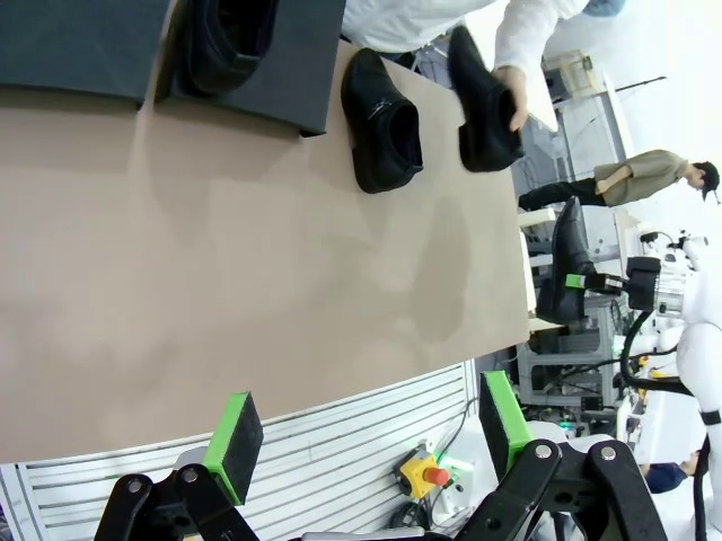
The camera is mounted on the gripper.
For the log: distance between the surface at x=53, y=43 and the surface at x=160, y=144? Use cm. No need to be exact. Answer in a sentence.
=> Measured point to point, the surface at x=53, y=43 and the surface at x=160, y=144 are 18 centimeters apart.
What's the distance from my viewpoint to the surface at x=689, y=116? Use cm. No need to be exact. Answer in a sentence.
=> The distance between the lens and the surface at x=689, y=116 is 288 centimeters.
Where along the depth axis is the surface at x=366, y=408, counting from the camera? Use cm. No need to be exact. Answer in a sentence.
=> The camera sees the surface at x=366, y=408 at a depth of 78 centimeters.
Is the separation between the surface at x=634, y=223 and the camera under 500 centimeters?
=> Yes.
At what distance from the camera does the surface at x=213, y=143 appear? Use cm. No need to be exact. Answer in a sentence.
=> In camera coordinates, the surface at x=213, y=143 has a depth of 47 centimeters.
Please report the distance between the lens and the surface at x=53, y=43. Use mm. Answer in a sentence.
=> From where the picture was taken, the surface at x=53, y=43 is about 269 millimeters away.
